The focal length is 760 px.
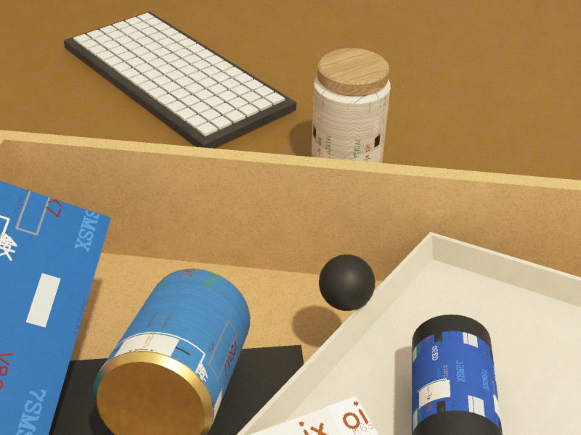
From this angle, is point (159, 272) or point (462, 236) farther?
point (159, 272)

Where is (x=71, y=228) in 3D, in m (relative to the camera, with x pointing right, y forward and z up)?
(-0.153, 0.526, -0.007)

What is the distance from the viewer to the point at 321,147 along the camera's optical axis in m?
0.73

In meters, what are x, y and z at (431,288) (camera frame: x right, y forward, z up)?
(0.108, 0.576, -0.055)

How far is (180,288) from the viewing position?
1.629ft

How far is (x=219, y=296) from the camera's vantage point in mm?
501

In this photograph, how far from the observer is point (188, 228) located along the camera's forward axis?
0.65 meters

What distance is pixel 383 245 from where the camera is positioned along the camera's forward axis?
0.63 m

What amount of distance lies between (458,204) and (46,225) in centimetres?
30.7

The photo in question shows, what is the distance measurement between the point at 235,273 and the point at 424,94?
0.37 meters

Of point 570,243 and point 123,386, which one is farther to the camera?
point 570,243

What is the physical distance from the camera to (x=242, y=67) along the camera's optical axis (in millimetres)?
939

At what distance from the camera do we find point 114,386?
0.44 meters

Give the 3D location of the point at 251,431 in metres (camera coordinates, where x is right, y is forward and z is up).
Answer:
(-0.024, 0.459, -0.130)

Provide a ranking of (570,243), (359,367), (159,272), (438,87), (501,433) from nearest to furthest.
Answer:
(501,433) < (359,367) < (570,243) < (159,272) < (438,87)

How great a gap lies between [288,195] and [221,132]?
0.22 metres

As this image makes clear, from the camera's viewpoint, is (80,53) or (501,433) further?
(80,53)

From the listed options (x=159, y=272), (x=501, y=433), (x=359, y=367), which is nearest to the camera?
(x=501, y=433)

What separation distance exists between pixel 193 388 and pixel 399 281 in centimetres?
19.9

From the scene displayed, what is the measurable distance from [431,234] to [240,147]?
0.937 feet

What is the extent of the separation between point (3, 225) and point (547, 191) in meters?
0.39

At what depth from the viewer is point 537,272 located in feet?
1.79

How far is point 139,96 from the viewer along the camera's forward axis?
0.86m
